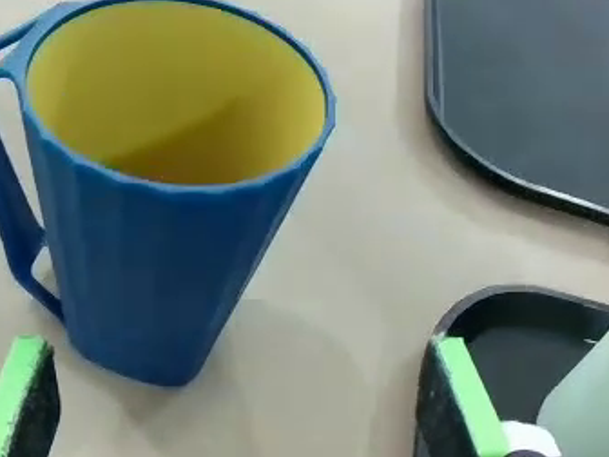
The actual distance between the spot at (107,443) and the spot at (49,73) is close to 12.5 centimeters.
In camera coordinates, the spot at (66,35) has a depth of 16.1 centimeters.
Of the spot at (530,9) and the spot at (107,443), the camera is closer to the spot at (107,443).
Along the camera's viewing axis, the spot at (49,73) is 15.9 centimeters out.
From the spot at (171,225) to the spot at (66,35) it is 6.4 centimeters.
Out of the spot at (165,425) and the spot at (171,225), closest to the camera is the spot at (171,225).
